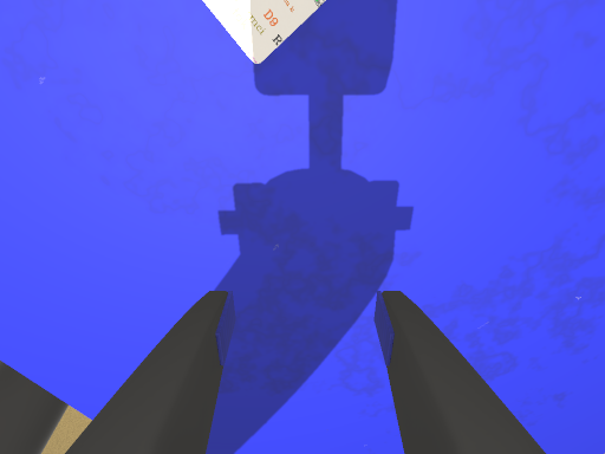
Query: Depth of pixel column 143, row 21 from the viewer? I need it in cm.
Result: Close to 15.0 cm.
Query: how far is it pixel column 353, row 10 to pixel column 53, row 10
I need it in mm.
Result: I'd say 128 mm.
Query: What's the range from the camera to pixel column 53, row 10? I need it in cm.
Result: 14.6 cm.
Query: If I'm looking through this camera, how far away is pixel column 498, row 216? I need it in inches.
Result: Roughly 8.2 in from the viewpoint.
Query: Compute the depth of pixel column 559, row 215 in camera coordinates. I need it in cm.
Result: That's 21.1 cm.
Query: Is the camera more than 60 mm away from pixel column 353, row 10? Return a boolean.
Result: true
